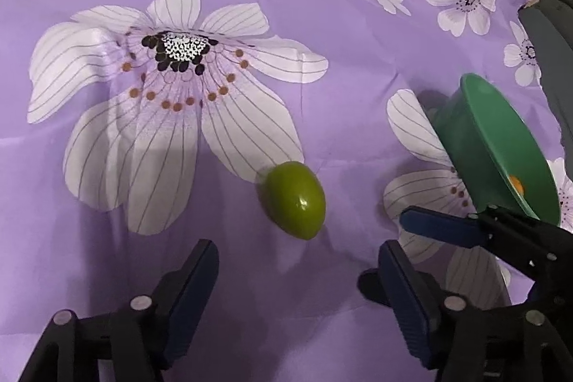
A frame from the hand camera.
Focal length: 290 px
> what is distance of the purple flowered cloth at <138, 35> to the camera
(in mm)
156 millimeters
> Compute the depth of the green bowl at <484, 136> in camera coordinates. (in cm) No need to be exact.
21 centimeters
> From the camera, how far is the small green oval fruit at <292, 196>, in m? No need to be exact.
0.16 meters
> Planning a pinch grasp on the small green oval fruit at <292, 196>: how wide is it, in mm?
44 millimeters
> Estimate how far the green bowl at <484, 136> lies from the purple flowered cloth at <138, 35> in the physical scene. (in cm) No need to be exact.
27 centimeters
